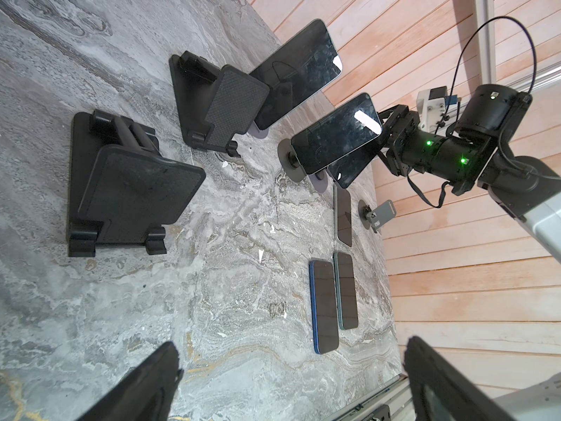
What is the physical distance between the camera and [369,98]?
377 mm

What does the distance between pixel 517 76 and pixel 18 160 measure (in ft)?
3.397

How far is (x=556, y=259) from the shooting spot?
0.917 feet

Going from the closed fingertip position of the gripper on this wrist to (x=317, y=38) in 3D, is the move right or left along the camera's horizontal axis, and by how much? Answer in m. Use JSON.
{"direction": "right", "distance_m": 0.047}

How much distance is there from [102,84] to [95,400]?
265mm

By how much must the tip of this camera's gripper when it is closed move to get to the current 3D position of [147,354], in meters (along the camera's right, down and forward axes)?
(-0.124, 0.068, 0.124)

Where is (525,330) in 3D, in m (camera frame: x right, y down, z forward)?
(0.606, 0.276, 0.546)

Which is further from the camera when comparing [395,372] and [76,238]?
[395,372]

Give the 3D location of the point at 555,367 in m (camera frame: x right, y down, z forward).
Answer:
(0.629, 0.334, 0.498)

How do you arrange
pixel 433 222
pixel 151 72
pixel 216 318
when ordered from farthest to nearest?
1. pixel 433 222
2. pixel 151 72
3. pixel 216 318

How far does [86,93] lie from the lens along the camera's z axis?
23.6 cm

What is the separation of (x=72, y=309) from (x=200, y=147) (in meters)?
0.193

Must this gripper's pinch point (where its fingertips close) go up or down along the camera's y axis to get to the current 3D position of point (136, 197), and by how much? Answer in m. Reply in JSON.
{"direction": "up", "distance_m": 0.062}

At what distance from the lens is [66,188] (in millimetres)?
206

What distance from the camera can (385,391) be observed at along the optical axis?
524 mm

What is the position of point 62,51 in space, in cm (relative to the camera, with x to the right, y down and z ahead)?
(-20.0, -13.7, 23.2)

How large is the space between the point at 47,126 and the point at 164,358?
0.748 feet

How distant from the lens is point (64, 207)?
203 mm

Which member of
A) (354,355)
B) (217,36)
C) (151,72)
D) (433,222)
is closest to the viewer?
(151,72)

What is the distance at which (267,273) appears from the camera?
1.135ft

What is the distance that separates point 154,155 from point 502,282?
0.831 metres

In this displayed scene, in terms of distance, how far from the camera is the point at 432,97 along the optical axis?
0.413 m

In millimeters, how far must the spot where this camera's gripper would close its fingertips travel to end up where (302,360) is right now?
309

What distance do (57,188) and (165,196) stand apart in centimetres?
9.2

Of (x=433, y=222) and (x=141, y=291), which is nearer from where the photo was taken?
(x=141, y=291)

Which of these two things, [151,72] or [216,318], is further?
[151,72]

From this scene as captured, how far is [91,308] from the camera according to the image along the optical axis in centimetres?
19.7
